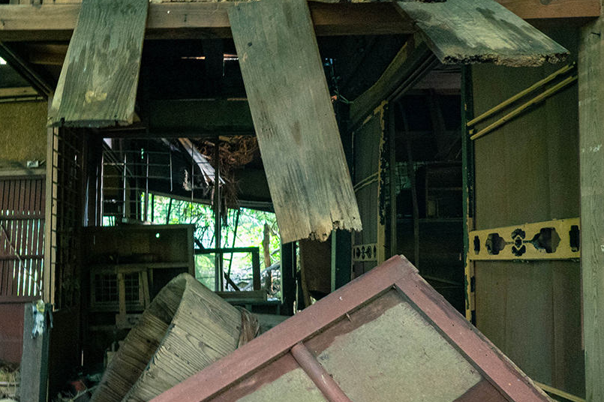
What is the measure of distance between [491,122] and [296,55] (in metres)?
2.18

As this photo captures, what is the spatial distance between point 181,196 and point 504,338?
337 inches

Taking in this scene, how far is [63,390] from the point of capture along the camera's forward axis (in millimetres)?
6514

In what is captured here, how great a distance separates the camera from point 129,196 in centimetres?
1033

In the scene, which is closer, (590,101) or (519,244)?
(590,101)

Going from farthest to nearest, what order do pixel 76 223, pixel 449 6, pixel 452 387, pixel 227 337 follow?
pixel 76 223, pixel 449 6, pixel 227 337, pixel 452 387

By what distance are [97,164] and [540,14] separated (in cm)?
696

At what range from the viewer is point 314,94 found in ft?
9.49

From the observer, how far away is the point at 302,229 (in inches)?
98.7

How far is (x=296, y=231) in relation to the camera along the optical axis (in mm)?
2496

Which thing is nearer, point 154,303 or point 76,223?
point 154,303

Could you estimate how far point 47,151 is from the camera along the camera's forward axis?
6014 mm

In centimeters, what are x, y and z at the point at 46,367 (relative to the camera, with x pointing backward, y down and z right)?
(-277, 86, -132)

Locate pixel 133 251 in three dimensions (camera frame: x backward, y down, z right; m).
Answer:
(-8.28, 0.76, -2.52)

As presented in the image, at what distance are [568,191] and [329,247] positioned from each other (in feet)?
14.8

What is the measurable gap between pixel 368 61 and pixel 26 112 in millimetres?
4472

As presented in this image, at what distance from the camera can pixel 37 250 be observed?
734 cm

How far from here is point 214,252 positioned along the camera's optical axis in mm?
9173

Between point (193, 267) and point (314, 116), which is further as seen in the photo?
point (193, 267)

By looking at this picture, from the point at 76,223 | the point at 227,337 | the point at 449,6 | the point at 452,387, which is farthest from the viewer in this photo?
the point at 76,223

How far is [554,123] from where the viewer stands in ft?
12.7

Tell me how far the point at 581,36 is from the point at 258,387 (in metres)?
2.67

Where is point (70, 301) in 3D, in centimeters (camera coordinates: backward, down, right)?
(-706, 131, -299)
